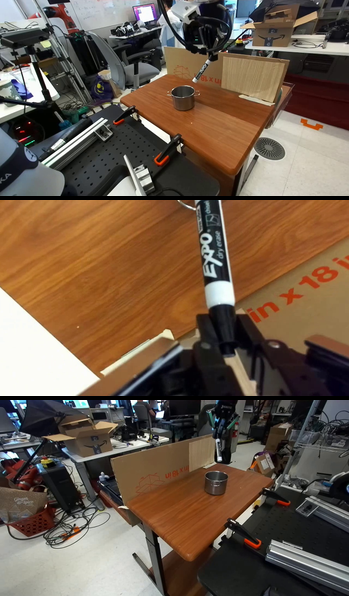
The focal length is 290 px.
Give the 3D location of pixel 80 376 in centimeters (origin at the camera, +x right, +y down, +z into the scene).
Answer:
(-13.4, 11.3, 40.7)

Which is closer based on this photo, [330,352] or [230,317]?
[330,352]

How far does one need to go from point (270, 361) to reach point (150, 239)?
244 millimetres

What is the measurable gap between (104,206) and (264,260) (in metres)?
0.20

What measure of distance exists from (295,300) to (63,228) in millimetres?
276

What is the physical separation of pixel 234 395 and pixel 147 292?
27.7 cm

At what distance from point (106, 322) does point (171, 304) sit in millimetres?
87

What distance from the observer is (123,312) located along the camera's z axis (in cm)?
36.8

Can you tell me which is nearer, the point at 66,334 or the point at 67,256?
the point at 67,256

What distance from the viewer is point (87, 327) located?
0.37 meters

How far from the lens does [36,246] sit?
12.52 inches

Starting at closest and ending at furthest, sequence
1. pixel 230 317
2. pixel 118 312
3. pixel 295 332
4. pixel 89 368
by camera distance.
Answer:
1. pixel 230 317
2. pixel 295 332
3. pixel 118 312
4. pixel 89 368

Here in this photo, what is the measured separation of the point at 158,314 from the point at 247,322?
227mm

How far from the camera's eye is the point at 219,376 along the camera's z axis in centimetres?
10.0

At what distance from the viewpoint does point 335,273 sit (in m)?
0.33

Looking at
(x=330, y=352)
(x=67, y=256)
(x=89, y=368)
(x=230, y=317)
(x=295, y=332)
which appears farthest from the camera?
(x=89, y=368)

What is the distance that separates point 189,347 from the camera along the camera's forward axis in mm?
353

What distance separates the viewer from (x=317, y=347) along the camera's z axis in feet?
0.40

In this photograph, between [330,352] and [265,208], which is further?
[265,208]

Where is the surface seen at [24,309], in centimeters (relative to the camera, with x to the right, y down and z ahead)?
(-18.3, 1.4, 35.0)

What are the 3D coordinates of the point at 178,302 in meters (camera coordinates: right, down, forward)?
(0.005, 0.006, 0.370)

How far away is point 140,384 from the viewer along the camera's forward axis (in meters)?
0.10

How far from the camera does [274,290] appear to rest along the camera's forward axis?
1.193ft
